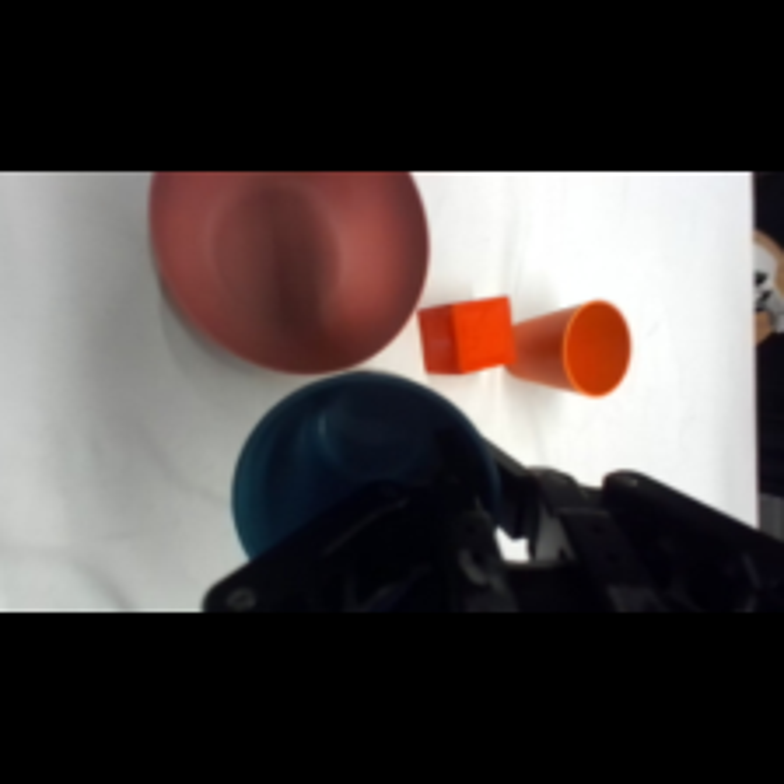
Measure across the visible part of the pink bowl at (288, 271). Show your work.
Actual span ≈ 17.4 cm
Opposite edges: (162, 273), (425, 273)
Span in the image = 425 - 162 = 263 px
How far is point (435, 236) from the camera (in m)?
0.369
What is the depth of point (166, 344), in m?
0.292
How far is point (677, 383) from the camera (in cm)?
52.8
